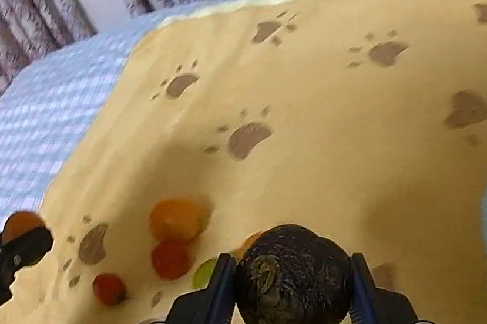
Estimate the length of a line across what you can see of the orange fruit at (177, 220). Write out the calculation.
Physical span ≈ 3.2 cm
Edge pixels: (177, 241), (179, 198)
Span in pixels = sqrt((179 - 177)^2 + (241 - 198)^2) = 43 px
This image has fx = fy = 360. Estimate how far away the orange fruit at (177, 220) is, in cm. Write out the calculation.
Distance from the camera = focal length * physical span / span in pixels = 360 * 3.2 / 43 = 26.8 cm
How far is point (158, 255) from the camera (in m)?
0.24
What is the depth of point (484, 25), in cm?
31.0
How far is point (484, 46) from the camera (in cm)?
29.3
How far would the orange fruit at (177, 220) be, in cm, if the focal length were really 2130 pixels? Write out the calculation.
Distance from the camera = focal length * physical span / span in pixels = 2130 * 3.2 / 43 = 158.5 cm
